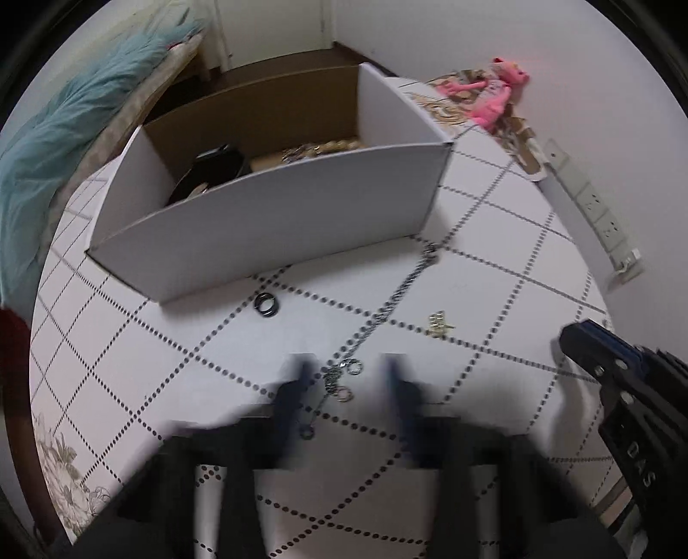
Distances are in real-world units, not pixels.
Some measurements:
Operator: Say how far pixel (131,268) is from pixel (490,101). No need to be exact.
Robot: Around 31 inches
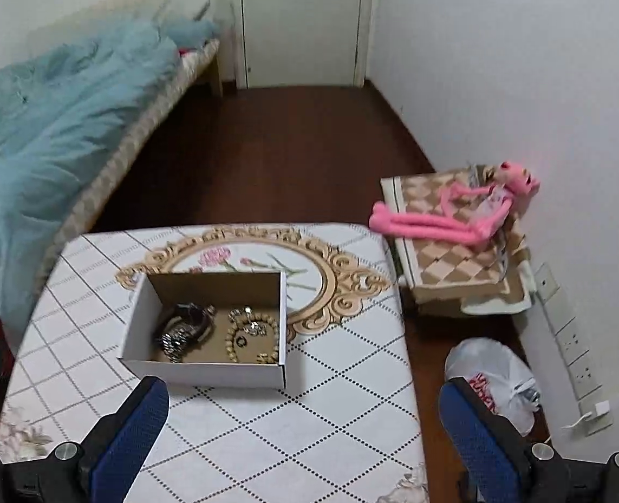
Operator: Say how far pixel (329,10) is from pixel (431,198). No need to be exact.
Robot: Around 71 inches
